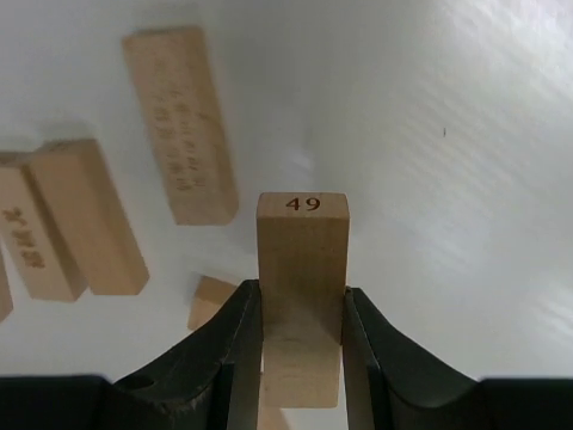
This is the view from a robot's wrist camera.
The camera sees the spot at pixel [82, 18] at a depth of seventeen centimetres.
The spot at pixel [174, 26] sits seventeen centimetres from the camera.
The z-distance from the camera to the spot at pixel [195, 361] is eight centimetres.
